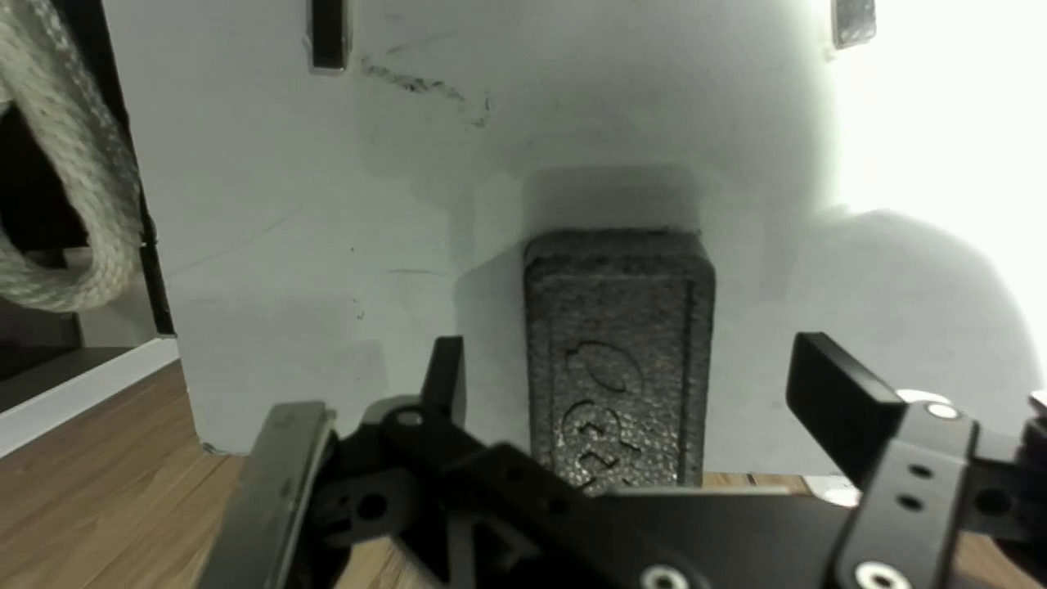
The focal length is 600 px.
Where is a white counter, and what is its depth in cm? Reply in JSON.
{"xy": [286, 205], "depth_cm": 19.4}
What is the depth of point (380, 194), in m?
0.189
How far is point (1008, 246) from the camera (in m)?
0.167
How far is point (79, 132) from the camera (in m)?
0.208
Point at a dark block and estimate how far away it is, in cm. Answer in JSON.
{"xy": [618, 327], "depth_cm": 16.6}
